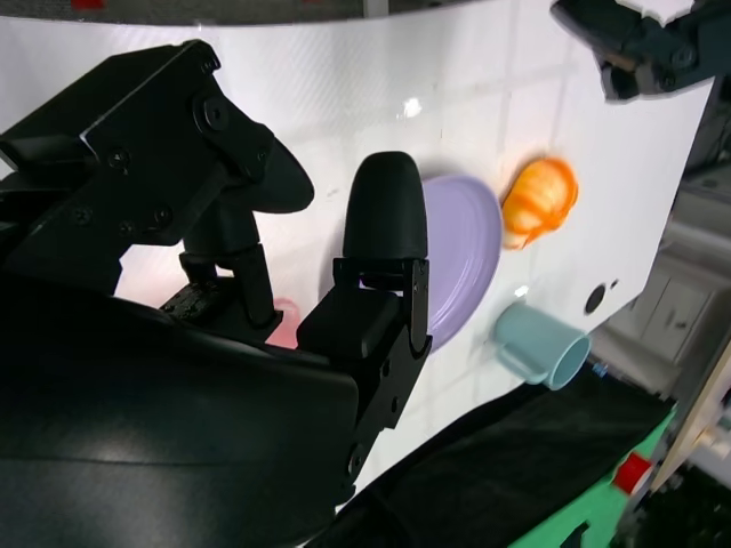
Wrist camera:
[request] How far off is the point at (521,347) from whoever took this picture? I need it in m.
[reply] 0.543 m
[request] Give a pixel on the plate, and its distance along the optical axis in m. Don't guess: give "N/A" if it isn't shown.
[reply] (463,257), 0.459 m
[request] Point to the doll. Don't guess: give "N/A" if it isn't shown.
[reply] N/A
